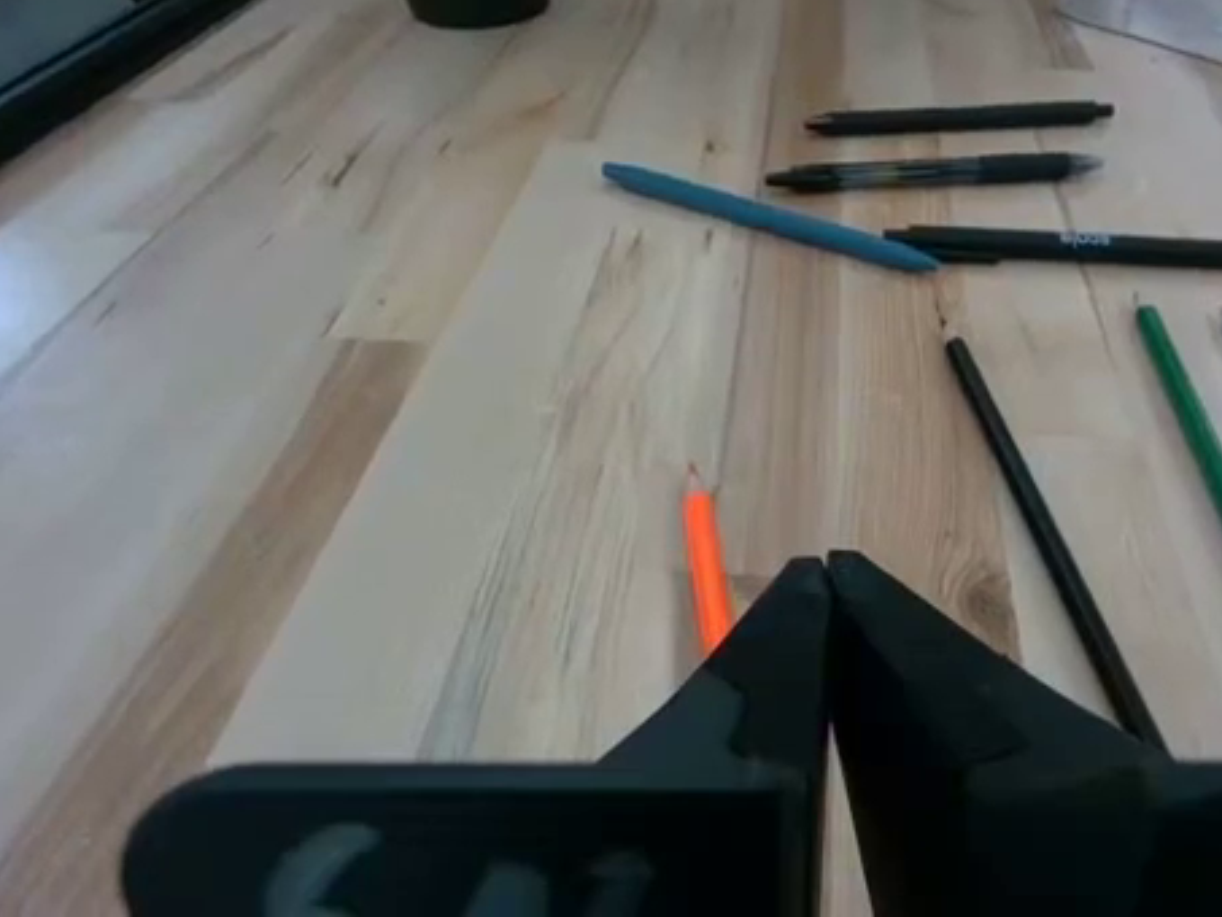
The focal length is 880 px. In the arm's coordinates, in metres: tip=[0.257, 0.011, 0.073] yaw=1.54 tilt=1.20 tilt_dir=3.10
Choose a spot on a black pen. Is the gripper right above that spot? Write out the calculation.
Black pen: at (1010, 244)
Going straight down, the gripper lands at: (787, 879)
Gap right in the picture ≈ 0.090 m
Gap up in the picture ≈ 0.219 m
Picture right, in the arm's axes = (cos(yaw), sin(yaw)) = (cos(1.54), sin(1.54)) = (0.031, 1.000)
Picture up, in the arm's axes = (-sin(yaw), cos(yaw)) = (-1.000, 0.031)
Move = gap right · picture right + gap up · picture up = 0.090 · (0.031, 1.000) + 0.219 · (-1.000, 0.031) = (-0.216, 0.097) m
Target = tip + move = (0.257, 0.011) + (-0.216, 0.097) = (0.041, 0.108) m
Distance to move = √((-0.216)² + 0.097²) = 0.237 m
Lined up (within 0.02 m)? 0.237 ≥ 0.02, so no
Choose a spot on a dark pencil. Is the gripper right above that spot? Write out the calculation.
Dark pencil: at (1004, 446)
Going straight down, the gripper lands at: (787, 879)
Gap right in the picture ≈ 0.066 m
Gap up in the picture ≈ 0.115 m
Picture right, in the arm's axes = (cos(yaw), sin(yaw)) = (cos(1.54), sin(1.54)) = (0.031, 1.000)
Picture up, in the arm's axes = (-sin(yaw), cos(yaw)) = (-1.000, 0.031)
Move = gap right · picture right + gap up · picture up = 0.066 · (0.031, 1.000) + 0.115 · (-1.000, 0.031) = (-0.113, 0.070) m
Target = tip + move = (0.257, 0.011) + (-0.113, 0.070) = (0.144, 0.081) m
Distance to move = √((-0.113)² + 0.070²) = 0.133 m
Lined up (within 0.02 m)? 0.133 ≥ 0.02, so no
